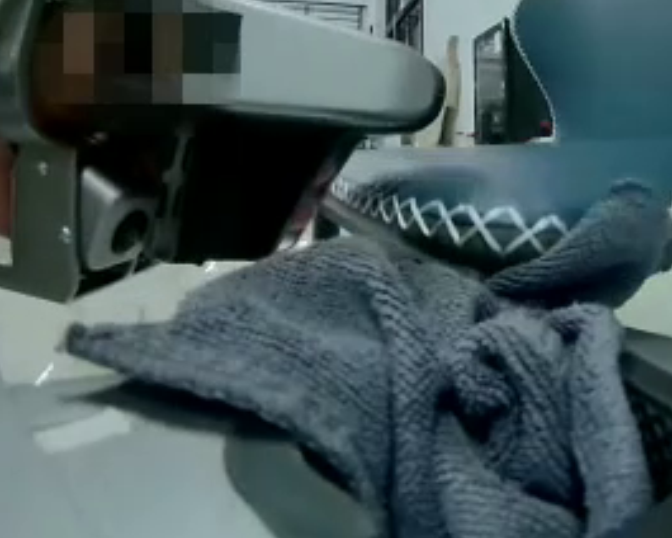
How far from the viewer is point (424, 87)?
11.2cm

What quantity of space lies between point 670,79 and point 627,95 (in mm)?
67

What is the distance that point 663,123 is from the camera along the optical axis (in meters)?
0.298

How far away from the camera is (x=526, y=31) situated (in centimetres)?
45.9

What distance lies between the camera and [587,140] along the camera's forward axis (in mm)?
426

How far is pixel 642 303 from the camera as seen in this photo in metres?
0.819

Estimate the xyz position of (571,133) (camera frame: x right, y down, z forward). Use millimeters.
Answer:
(328, -183, 454)

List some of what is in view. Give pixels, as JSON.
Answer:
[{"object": "cloth", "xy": [445, 417]}]

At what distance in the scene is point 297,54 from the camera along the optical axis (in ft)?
0.338

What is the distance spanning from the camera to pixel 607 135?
38.5cm

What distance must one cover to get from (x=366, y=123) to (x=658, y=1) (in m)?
0.446

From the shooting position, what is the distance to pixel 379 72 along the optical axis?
10.8 cm

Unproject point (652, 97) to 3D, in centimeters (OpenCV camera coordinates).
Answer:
(34.8, -17.8, 30.0)
